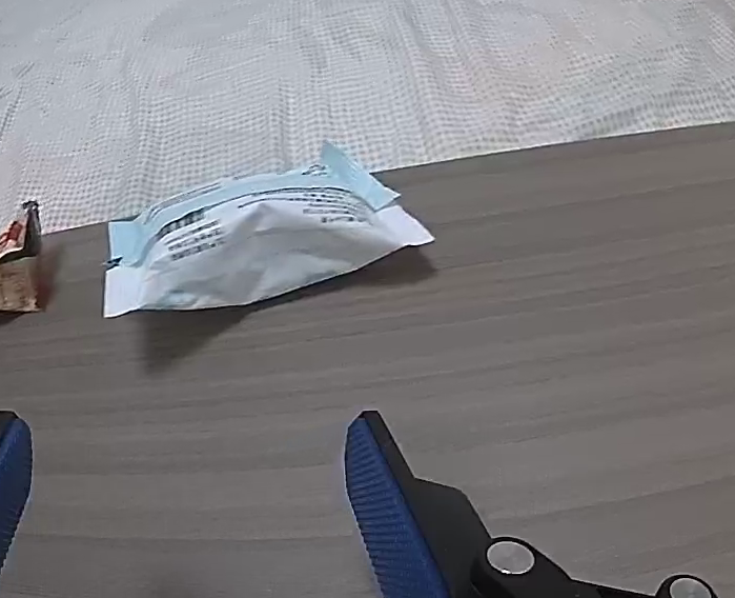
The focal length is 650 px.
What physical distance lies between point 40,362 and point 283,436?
0.11m

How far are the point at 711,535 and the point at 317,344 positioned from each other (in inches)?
5.71

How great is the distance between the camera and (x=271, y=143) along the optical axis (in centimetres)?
45.0

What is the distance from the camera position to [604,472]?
0.18m

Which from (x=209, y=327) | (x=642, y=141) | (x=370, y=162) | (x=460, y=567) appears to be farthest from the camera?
(x=370, y=162)

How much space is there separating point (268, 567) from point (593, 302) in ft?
0.44

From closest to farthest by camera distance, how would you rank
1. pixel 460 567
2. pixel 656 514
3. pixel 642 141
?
pixel 460 567, pixel 656 514, pixel 642 141

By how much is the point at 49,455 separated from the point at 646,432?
20.1 cm

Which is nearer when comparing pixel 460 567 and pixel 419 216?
pixel 460 567

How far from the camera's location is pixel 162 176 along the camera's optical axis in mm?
456

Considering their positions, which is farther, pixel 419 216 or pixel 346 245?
pixel 419 216

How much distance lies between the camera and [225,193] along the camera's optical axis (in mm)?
226

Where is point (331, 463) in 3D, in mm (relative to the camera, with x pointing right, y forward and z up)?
(-10, 194, -50)

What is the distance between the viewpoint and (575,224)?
0.772 ft

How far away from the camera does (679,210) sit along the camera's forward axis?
23.1 centimetres

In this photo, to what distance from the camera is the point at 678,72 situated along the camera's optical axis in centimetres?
43.5

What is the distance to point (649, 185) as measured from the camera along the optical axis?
0.793 ft

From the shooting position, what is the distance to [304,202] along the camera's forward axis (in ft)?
0.71

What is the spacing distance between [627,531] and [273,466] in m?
0.11

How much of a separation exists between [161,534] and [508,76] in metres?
0.40

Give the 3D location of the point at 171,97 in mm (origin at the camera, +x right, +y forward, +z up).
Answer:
(-163, 519, 174)

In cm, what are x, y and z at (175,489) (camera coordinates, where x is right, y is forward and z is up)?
(-5.9, 19.5, -6.2)

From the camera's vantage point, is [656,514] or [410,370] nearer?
[656,514]
